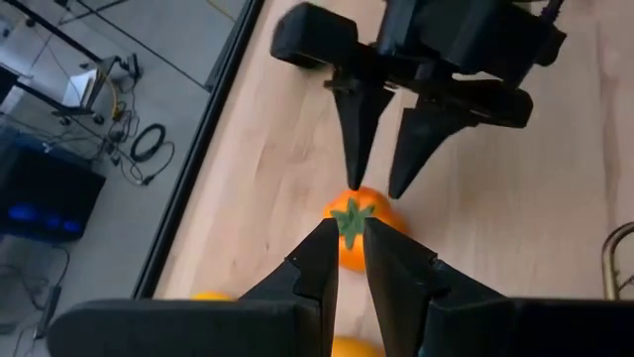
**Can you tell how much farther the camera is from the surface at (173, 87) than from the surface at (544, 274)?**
about 2.017 m

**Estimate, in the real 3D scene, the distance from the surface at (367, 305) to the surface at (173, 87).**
about 2.380 m

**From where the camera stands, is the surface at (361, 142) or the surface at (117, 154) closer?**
the surface at (361, 142)

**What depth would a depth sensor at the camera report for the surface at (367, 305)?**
about 0.314 m

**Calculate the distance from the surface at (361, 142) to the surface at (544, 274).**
about 0.193 m

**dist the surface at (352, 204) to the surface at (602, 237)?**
about 0.203 m

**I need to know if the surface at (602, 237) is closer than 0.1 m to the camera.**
no

